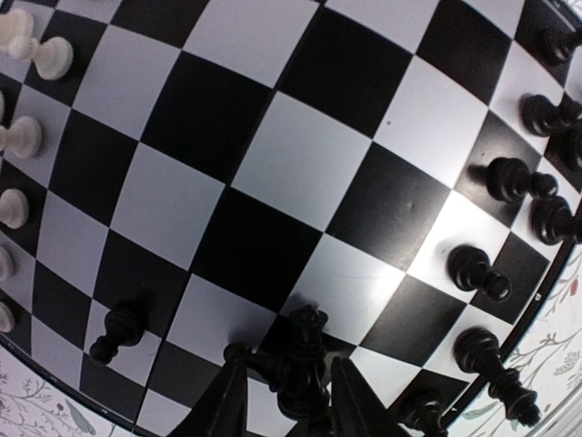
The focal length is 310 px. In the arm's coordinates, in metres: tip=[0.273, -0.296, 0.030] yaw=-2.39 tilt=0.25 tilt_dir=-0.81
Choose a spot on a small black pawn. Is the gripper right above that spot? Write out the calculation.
Small black pawn: pixel (124, 327)
Going straight down, the gripper lands at: (289, 371)
Offset right in the image ≈ -0.058 m
Offset up in the image ≈ 0.012 m
Image right, in the arm's axes = (cos(yaw), sin(yaw)) = (cos(-2.39), sin(-2.39)) = (-0.731, -0.683)
Image up, in the arm's axes = (-sin(yaw), cos(yaw)) = (0.683, -0.731)
Move = offset right · image right + offset up · image up = -0.058 · (-0.731, -0.683) + 0.012 · (0.683, -0.731) = (0.051, 0.031) m
Target = tip + move = (0.273, -0.296) + (0.051, 0.031) = (0.324, -0.265) m
Distance to move = √(0.051² + 0.031²) = 0.060 m
Lined up (within 0.02 m)? 0.060 ≥ 0.02, so no
